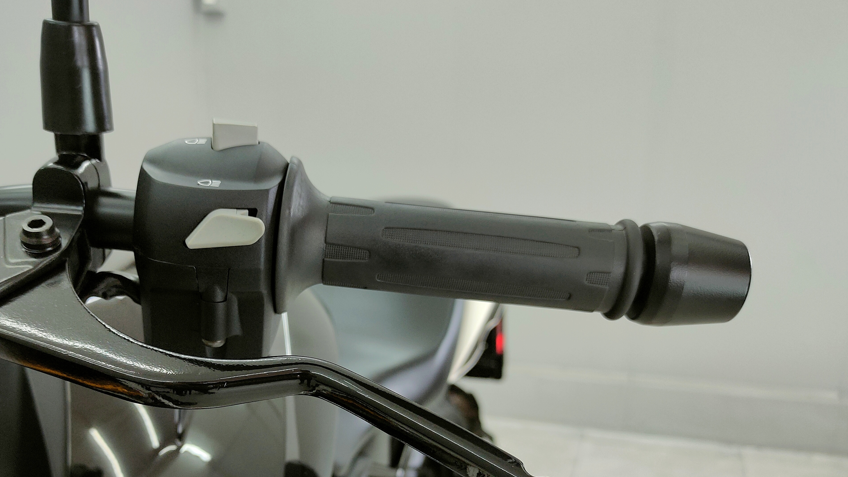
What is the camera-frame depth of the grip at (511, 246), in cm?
34.2
